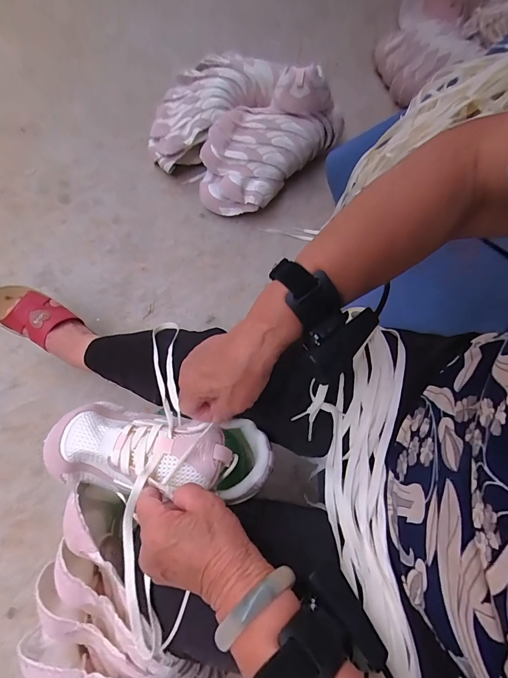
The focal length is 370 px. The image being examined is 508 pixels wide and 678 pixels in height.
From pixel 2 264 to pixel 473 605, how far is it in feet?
3.115

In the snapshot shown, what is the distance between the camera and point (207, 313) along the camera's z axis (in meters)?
0.842

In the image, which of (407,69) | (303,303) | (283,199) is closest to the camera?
(303,303)

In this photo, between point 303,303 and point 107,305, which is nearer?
point 303,303

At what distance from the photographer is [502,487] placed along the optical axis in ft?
0.728

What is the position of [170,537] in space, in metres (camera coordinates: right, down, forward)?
(-0.060, 0.142, 0.262)

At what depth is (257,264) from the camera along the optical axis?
886 mm

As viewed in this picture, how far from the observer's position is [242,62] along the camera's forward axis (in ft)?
2.878

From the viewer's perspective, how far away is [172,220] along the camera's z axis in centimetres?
89.3

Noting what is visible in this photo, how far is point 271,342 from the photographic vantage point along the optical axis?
0.279m

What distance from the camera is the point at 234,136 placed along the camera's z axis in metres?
0.828

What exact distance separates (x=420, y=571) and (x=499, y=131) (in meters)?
0.323

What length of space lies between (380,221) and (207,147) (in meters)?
0.677

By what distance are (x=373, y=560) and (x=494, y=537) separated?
0.427 ft

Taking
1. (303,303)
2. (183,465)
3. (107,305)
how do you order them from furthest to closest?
(107,305)
(183,465)
(303,303)

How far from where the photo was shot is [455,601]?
25.4 centimetres

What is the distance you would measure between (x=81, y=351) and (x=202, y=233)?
400mm

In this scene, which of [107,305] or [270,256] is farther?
[270,256]

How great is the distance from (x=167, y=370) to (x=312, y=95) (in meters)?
0.749

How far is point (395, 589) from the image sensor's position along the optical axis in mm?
300

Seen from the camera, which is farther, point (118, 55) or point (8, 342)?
point (118, 55)

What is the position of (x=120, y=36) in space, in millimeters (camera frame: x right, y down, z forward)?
(-386, -874, 1059)

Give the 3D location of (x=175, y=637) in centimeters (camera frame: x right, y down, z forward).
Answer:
(-6.8, 26.0, 31.9)
